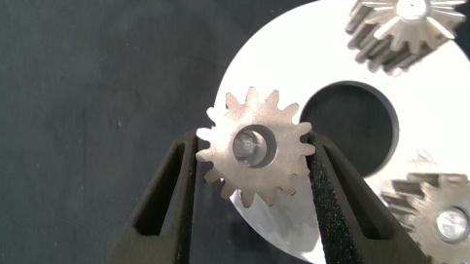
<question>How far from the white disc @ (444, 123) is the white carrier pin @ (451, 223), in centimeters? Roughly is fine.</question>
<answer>6</answer>
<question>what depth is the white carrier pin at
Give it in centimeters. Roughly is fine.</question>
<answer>13</answer>
